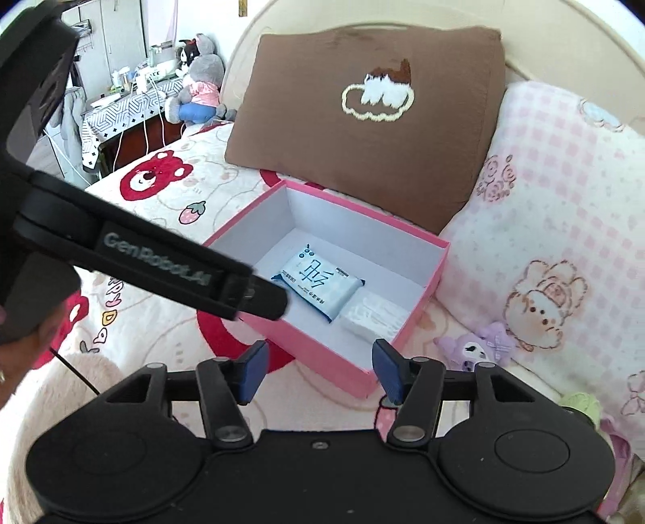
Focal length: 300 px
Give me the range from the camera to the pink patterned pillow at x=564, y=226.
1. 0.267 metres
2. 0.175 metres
1. 0.267 metres
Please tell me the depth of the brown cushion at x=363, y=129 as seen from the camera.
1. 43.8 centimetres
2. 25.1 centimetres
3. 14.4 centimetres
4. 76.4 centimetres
1. 43.8 centimetres
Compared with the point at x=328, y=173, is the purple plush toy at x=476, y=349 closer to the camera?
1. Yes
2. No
1. Yes
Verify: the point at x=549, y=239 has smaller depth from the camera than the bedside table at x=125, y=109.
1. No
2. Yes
2. Yes
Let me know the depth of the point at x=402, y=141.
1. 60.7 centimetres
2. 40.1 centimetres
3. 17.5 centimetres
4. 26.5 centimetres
2. 40.1 centimetres
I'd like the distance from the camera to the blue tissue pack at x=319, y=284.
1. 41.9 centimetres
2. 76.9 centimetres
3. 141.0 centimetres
1. 41.9 centimetres
